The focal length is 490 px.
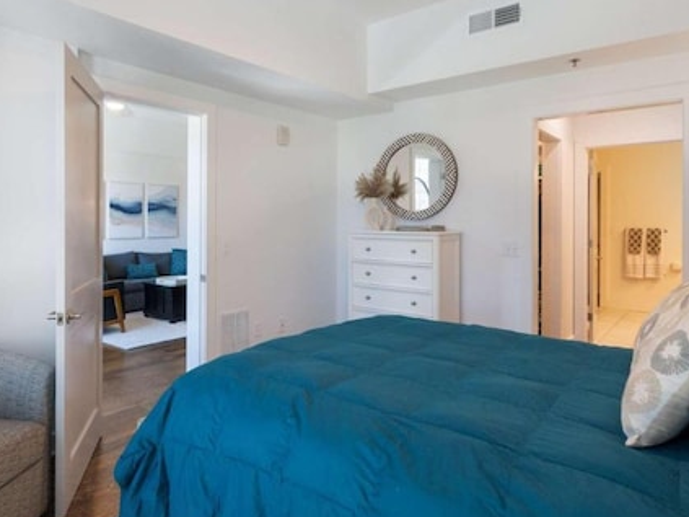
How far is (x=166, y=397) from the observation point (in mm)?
1647

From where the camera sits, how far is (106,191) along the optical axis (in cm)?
651

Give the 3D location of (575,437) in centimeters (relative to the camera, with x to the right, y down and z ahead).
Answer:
(51, 40, 123)

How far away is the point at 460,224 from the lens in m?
4.16

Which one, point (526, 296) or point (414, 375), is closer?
point (414, 375)

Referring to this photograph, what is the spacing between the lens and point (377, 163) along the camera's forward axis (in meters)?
4.51

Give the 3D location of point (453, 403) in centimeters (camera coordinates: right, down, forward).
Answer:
(28, 38, 141)

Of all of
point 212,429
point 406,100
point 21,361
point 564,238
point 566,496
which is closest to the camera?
point 566,496

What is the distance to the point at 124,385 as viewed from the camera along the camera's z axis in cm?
370

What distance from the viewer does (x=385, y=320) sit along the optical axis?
250cm

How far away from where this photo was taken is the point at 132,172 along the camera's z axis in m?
6.87

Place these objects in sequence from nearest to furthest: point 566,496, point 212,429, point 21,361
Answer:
point 566,496 → point 212,429 → point 21,361

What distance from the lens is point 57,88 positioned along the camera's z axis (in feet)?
6.60

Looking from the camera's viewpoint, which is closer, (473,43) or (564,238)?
(473,43)

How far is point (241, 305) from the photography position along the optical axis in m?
3.96

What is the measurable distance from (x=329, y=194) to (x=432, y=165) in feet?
3.36

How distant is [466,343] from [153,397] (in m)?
2.44

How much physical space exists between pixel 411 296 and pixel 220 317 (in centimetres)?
147

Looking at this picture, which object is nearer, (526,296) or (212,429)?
(212,429)

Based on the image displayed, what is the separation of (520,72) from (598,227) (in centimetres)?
455

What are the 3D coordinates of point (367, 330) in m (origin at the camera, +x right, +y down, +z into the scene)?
(0.09, 0.31, 2.28)

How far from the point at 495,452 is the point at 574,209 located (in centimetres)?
466

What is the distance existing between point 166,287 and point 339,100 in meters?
3.34
